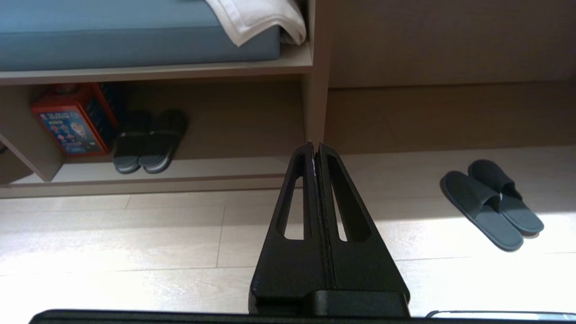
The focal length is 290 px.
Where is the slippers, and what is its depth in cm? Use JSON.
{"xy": [492, 203], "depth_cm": 85.8}
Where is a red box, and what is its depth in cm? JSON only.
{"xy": [72, 117], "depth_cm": 83.8}
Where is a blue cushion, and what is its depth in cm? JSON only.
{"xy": [113, 42], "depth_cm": 59.8}
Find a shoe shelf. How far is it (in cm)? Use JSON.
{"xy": [148, 173], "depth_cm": 89.5}
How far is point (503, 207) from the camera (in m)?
0.856
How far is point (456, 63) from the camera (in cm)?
120.9
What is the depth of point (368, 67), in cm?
121.5
